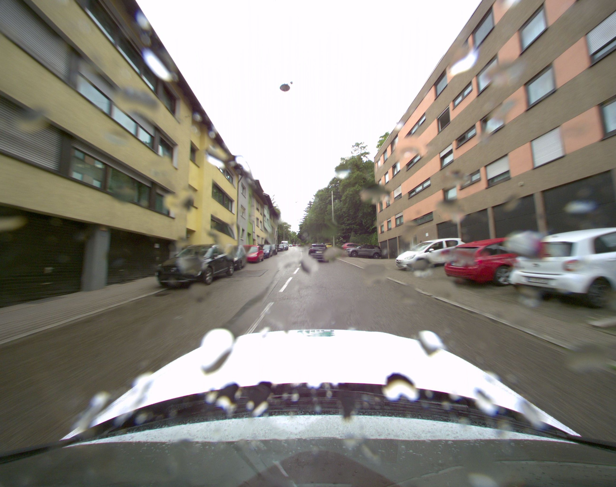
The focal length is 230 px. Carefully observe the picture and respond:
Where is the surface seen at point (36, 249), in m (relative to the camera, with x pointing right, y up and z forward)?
(-7.78, -0.19, 6.50)

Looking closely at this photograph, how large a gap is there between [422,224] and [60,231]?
20762 mm

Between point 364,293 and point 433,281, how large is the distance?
3.62 m

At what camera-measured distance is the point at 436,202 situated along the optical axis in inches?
676

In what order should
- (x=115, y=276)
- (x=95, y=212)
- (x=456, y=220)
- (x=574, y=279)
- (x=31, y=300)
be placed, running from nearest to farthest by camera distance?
(x=574, y=279), (x=31, y=300), (x=95, y=212), (x=115, y=276), (x=456, y=220)

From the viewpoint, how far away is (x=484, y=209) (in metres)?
12.8

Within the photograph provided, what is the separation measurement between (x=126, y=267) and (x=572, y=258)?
14.3m

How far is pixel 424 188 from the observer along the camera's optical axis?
18.7 meters

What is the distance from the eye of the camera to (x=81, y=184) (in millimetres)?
7287

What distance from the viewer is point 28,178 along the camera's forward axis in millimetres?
5846

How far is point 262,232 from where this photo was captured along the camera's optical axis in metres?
42.1

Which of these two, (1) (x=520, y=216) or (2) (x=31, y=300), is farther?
(1) (x=520, y=216)

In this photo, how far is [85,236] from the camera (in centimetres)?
793

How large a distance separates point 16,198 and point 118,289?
3812 mm

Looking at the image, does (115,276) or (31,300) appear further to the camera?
(115,276)

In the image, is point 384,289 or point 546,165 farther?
point 546,165

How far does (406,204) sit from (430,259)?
35.7 feet

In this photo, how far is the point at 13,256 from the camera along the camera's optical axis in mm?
5988

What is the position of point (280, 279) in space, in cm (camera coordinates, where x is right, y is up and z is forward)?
(-136, -158, 984)

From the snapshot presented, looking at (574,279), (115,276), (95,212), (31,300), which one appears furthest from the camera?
(115,276)

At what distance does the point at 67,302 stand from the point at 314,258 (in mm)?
14697

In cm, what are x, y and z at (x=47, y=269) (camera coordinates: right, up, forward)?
(-773, -80, 673)

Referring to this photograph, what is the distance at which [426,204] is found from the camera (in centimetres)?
1850
